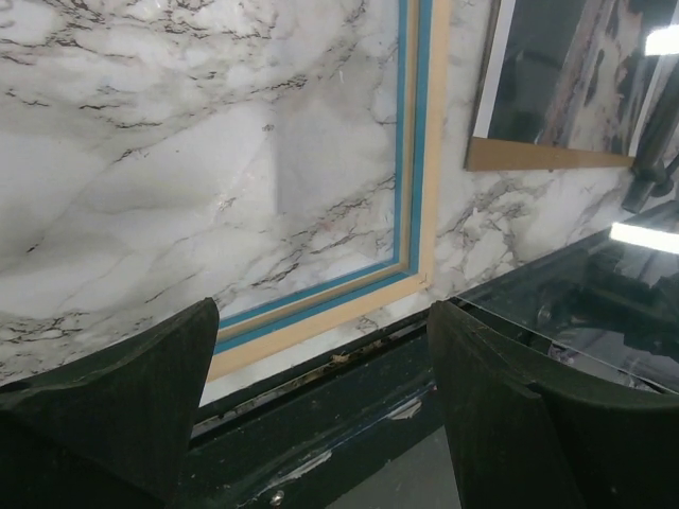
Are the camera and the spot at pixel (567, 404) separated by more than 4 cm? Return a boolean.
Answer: true
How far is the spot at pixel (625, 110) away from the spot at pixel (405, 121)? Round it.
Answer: 31 cm
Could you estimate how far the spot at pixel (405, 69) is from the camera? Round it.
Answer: 24 cm
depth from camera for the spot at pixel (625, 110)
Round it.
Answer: 42 cm
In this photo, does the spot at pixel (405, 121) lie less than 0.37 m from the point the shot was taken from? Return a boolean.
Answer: true
